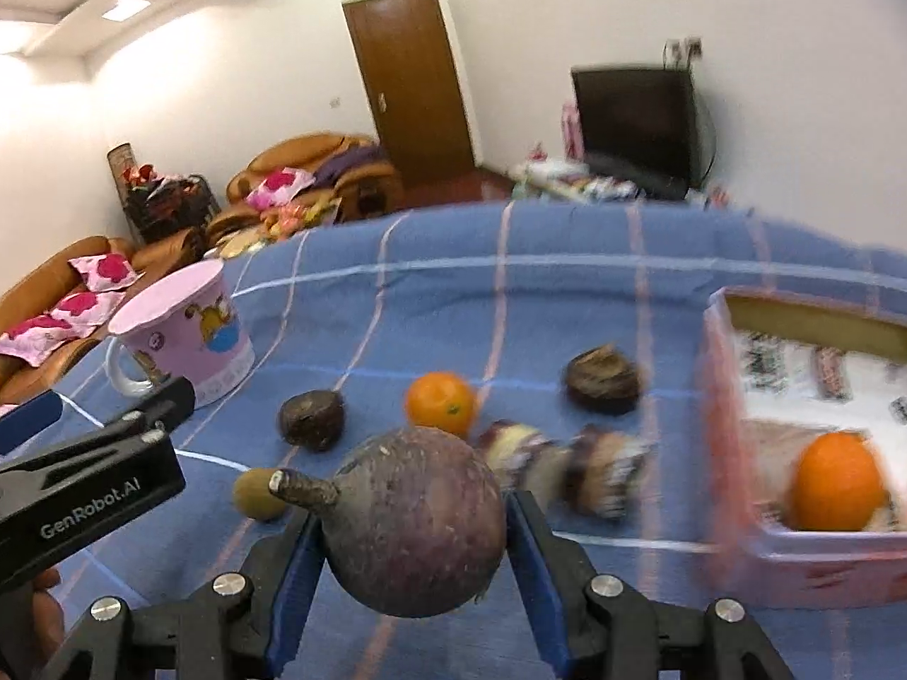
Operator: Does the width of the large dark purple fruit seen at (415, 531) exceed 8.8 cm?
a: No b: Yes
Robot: a: No
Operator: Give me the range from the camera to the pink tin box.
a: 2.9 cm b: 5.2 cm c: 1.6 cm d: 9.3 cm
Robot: d: 9.3 cm
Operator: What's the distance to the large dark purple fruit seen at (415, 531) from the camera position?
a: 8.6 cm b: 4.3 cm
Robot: a: 8.6 cm
